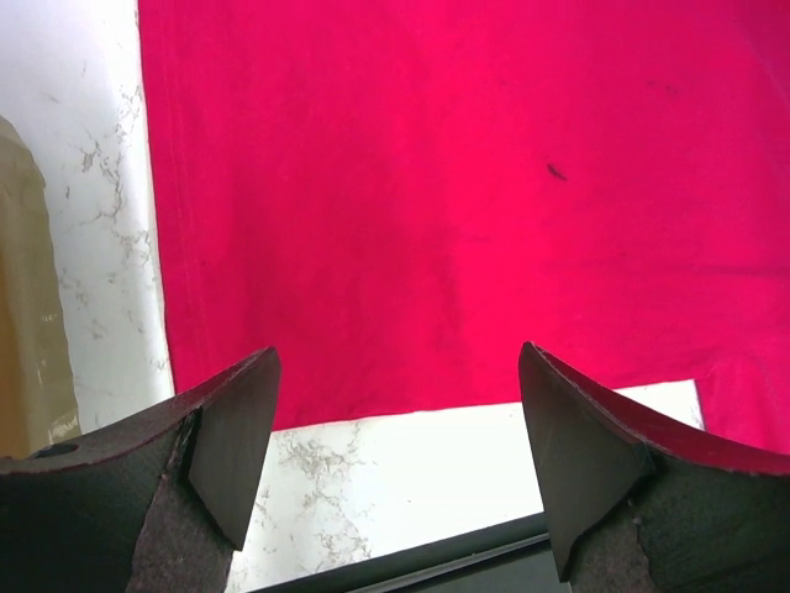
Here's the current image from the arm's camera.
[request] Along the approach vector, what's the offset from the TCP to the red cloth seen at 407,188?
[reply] 7.6 in.
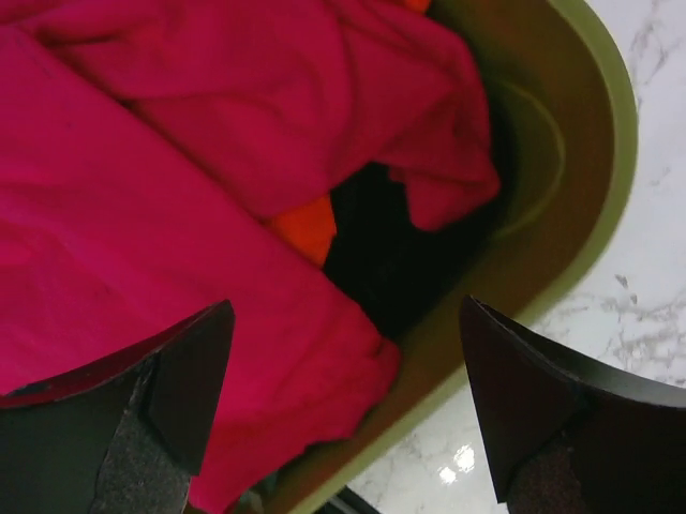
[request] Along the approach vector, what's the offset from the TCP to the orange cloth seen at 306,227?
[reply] 2.8 in.
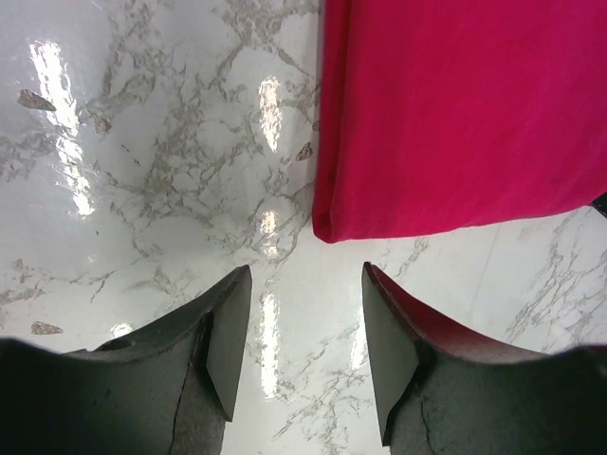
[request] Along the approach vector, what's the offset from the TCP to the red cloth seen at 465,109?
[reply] 2.2 in.
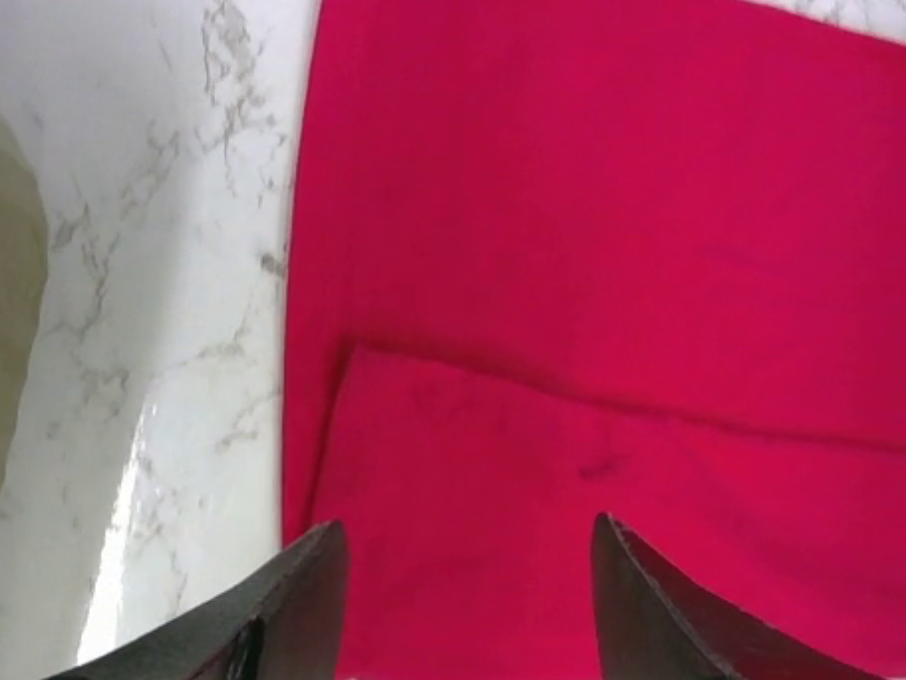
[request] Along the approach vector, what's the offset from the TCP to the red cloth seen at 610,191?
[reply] 8.3 in.
